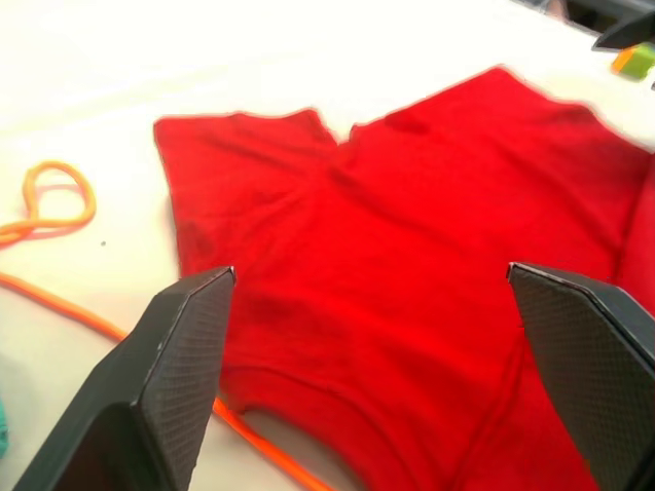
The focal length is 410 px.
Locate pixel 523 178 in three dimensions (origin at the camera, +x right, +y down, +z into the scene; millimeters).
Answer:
(153, -53, 314)

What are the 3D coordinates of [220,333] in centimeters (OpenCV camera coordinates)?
(-2.4, 1.9, 8.9)

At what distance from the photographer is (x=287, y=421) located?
0.16m

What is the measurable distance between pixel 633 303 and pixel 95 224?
218 millimetres

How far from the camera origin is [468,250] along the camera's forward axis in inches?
9.56

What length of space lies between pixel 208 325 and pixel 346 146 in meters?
0.24

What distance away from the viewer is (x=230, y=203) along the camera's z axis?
0.767 ft

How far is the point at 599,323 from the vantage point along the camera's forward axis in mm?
67

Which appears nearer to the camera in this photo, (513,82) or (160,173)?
(160,173)

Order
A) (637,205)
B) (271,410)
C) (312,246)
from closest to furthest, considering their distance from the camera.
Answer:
(271,410) → (312,246) → (637,205)

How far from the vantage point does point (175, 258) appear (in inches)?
7.97

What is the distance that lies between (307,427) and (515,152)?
0.28 m

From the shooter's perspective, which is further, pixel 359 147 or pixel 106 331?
pixel 359 147

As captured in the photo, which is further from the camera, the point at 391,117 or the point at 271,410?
the point at 391,117

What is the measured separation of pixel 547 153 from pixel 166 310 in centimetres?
36.0

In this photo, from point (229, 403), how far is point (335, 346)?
5.1 cm

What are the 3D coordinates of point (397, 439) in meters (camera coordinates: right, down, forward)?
(0.028, 0.077, 0.159)

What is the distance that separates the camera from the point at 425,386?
0.18 m

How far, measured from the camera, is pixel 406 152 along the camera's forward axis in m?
0.31

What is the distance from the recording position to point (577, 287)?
0.07 meters

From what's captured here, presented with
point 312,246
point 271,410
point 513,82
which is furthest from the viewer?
point 513,82

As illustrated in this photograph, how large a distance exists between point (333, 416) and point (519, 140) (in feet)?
0.98

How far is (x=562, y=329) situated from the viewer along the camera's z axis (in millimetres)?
78
